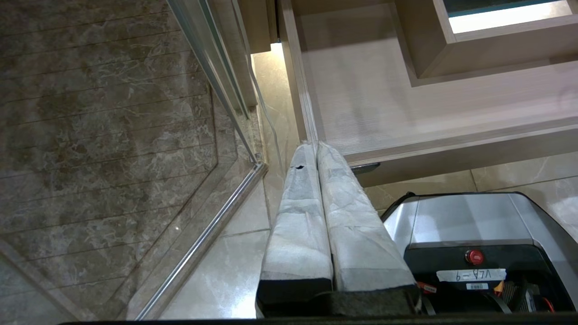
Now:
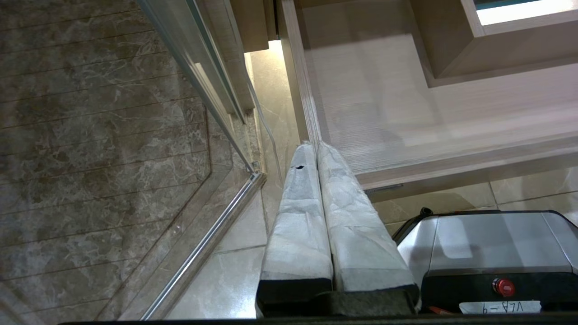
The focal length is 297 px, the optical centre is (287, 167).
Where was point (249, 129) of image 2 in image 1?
[253, 124]
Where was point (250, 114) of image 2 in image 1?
[253, 110]
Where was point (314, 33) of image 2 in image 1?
[310, 37]
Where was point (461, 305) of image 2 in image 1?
[438, 273]
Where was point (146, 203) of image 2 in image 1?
[158, 191]
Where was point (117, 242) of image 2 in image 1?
[132, 226]
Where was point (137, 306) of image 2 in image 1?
[151, 283]
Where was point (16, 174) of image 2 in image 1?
[38, 164]
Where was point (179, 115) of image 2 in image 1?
[187, 111]
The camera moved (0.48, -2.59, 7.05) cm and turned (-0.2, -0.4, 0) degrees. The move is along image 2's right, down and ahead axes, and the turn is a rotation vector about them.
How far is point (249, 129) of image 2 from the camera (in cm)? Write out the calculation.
Same point in image 1: (253, 124)
Lens distortion: small
Corrected for the turn = (253, 124) rotated by (0.2, 0.4, 0) degrees = (255, 123)
Parallax in x = 255 - 249 = 6 px, too small to triangulate
Estimated depth ≈ 74.4 cm
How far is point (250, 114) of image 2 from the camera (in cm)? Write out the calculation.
Same point in image 1: (253, 110)
Lens distortion: small
Corrected for the turn = (253, 110) rotated by (0.2, 0.4, 0) degrees = (255, 109)
Parallax in x = 255 - 250 = 5 px, too small to triangulate
Estimated depth ≈ 75.2 cm
